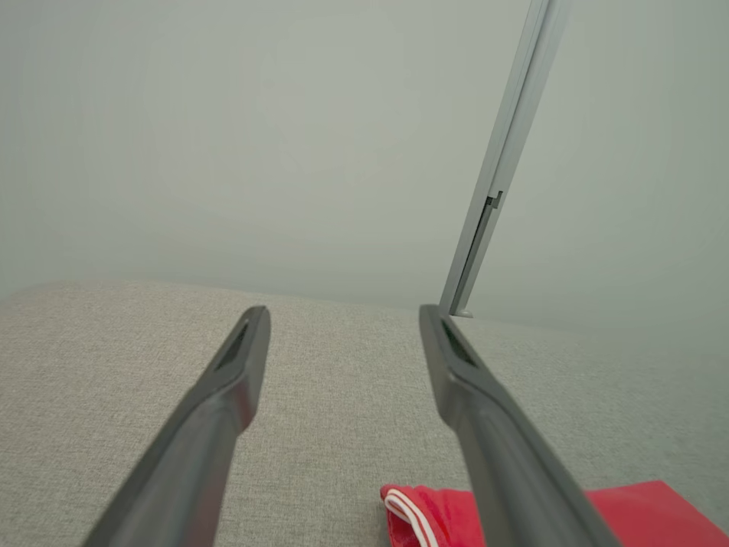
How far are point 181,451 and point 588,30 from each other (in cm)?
83.8

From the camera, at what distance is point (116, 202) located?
0.66m

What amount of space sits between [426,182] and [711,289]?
28.69 inches

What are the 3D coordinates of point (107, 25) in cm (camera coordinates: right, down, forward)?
(-39.0, -37.8, 55.5)

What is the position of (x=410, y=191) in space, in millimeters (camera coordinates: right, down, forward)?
(86, -154, 711)

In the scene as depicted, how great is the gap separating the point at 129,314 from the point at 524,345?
43.7cm

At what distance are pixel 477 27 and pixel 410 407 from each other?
61.7cm

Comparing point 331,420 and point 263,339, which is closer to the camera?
point 263,339

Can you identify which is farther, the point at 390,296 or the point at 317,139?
the point at 390,296

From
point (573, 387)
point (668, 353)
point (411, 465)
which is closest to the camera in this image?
point (411, 465)

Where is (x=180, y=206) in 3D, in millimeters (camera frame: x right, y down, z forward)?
(-333, -122, 672)

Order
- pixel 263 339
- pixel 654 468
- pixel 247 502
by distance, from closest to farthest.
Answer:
pixel 263 339 → pixel 247 502 → pixel 654 468

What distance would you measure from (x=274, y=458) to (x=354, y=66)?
600 mm

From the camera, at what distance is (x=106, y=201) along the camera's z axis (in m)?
0.66

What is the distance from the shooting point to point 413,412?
0.30 metres

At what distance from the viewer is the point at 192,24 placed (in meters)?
0.57

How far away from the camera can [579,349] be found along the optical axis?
467mm

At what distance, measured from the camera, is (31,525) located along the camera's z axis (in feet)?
0.57

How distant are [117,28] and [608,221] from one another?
0.94 metres

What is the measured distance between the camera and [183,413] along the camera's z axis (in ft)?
0.22

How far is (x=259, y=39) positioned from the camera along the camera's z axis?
1.935 feet

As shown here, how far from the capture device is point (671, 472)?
286mm
